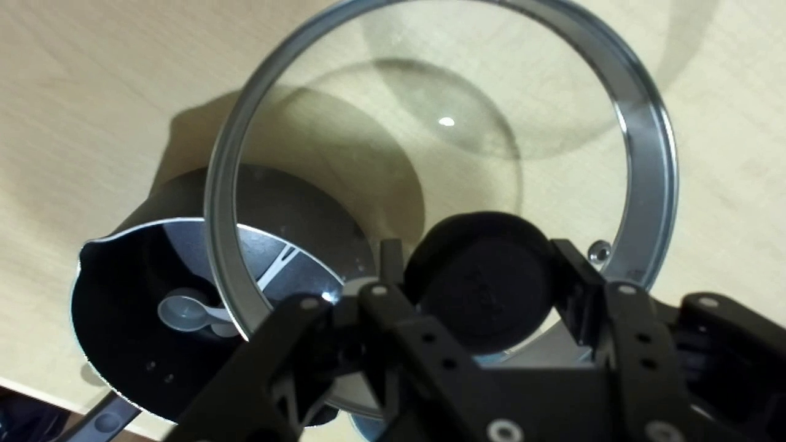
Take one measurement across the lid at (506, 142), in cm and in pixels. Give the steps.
True size: about 20.1 cm
Endpoints: (208, 178), (668, 123)
Apparent size = sqrt((668 - 208)^2 + (178 - 123)^2) = 463 px
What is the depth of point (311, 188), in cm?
34.6
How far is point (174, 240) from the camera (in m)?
0.382
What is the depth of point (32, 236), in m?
0.385
